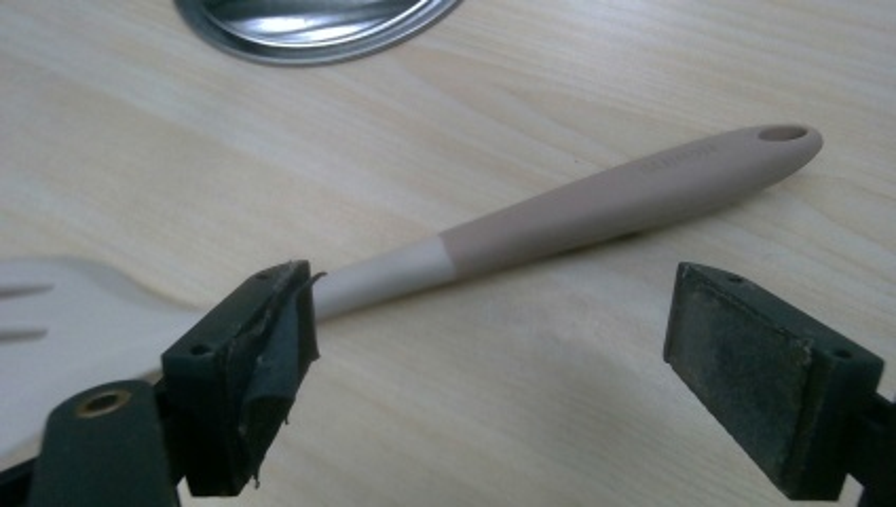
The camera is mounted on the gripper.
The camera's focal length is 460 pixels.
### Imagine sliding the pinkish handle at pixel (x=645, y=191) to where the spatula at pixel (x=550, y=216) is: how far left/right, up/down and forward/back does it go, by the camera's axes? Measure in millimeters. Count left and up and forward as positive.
[28, -8, 3]

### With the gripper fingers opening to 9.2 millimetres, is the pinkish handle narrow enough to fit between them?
nope

